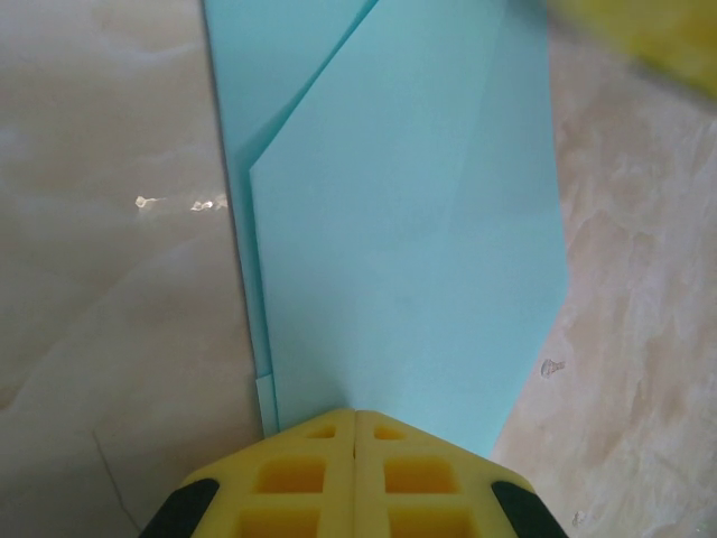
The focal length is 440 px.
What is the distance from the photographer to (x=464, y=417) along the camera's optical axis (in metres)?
0.116

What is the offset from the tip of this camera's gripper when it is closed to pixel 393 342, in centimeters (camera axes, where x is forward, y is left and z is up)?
(0.5, -0.9, 1.9)

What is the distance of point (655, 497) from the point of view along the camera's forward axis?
0.212 metres

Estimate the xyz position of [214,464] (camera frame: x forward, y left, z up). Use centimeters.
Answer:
(6.9, 2.1, -3.0)

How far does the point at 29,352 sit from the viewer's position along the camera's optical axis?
0.061 metres

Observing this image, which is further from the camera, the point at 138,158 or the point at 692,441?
the point at 692,441

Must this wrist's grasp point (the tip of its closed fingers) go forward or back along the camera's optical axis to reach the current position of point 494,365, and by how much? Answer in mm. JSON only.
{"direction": "forward", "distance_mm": 28}

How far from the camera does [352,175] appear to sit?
0.286 ft

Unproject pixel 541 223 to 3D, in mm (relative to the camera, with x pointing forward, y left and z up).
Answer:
(126, -55, 14)

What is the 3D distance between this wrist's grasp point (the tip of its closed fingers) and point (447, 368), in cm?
3.0

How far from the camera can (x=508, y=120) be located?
0.112 m

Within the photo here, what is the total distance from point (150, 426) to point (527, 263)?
0.102 meters

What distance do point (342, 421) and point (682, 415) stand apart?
0.221 metres

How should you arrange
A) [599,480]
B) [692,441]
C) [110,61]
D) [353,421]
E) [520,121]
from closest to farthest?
1. [110,61]
2. [353,421]
3. [520,121]
4. [599,480]
5. [692,441]

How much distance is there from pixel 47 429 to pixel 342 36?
0.267 ft

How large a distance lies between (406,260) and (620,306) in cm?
11.1

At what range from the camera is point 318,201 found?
0.273 feet

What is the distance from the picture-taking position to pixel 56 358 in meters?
0.063

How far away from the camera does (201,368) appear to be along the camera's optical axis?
75mm

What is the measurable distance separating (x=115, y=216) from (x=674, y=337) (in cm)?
23.0

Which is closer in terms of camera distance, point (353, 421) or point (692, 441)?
point (353, 421)

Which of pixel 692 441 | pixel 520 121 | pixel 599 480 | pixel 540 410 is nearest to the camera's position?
pixel 520 121

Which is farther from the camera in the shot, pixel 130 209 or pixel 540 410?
pixel 540 410

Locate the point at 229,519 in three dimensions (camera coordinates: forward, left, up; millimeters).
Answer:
(56, 16, -31)

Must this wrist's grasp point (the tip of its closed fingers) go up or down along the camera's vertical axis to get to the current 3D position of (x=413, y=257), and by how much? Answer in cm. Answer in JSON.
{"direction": "up", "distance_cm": 3.8}

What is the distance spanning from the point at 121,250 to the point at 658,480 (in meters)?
0.256

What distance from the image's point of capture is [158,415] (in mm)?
72
